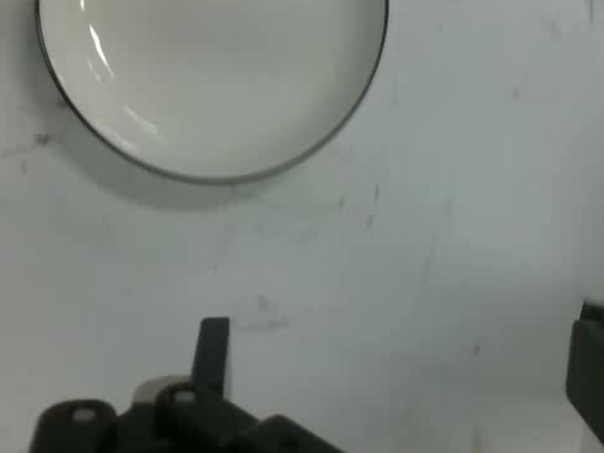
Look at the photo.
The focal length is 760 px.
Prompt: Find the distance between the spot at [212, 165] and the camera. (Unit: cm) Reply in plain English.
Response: 44.0 cm or so.

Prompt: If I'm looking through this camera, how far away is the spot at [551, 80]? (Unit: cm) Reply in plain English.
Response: 47.7 cm or so.

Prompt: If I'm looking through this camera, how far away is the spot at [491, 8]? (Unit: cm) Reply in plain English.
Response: Close to 46.7 cm.

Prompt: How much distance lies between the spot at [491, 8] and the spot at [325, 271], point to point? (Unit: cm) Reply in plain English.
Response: Approximately 18.9 cm.

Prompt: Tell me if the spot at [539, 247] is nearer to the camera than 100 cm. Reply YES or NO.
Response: YES.

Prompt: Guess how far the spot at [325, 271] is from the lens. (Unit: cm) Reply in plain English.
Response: It's 47.3 cm away.

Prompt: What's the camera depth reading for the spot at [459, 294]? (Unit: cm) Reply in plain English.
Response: Depth: 48.5 cm.

